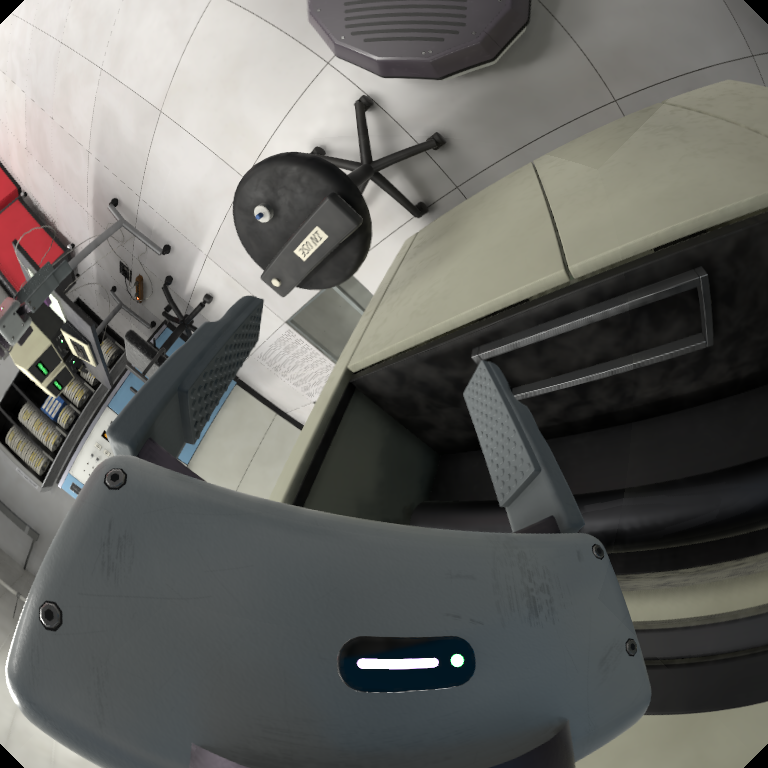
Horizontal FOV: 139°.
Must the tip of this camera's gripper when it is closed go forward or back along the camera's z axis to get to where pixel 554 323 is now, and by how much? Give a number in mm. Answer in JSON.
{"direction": "forward", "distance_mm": 200}

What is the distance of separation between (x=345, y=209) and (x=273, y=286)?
284 mm

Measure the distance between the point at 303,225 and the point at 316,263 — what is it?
0.288 feet

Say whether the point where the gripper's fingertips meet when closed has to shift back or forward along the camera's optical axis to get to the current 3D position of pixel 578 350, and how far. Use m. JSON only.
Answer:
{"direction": "forward", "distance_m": 0.226}

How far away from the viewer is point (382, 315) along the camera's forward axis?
2.149 feet

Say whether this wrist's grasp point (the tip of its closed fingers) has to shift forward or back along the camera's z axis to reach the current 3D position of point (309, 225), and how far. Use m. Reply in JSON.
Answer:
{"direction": "forward", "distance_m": 0.377}

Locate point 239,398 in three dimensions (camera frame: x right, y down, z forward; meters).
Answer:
(-1.216, 0.122, 2.479)

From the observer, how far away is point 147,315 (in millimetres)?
2260

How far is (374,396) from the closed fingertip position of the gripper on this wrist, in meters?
0.486

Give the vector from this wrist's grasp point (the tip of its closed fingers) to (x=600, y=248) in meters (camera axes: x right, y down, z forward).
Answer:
(0.255, -0.140, 0.138)

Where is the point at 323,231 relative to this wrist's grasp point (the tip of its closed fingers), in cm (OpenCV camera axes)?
(-10.4, -26.2, 38.1)

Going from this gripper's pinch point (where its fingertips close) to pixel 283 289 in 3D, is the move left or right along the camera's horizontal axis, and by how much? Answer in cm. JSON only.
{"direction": "left", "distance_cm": 22.4}

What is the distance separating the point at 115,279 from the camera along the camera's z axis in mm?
1964

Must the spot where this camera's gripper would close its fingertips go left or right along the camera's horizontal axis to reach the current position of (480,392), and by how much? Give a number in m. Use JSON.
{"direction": "right", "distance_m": 0.051}

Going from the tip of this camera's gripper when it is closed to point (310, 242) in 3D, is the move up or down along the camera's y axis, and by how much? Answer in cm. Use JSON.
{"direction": "up", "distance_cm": 25.4}

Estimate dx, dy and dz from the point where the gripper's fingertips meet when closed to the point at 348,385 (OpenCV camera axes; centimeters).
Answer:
(-6.3, 1.9, 46.5)

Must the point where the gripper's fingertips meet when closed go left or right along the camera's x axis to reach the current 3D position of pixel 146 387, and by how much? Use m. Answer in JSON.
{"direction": "left", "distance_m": 0.056}

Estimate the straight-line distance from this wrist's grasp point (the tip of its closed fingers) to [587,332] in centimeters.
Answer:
33.6

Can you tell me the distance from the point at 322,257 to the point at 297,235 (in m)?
0.067

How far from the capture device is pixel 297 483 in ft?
1.623
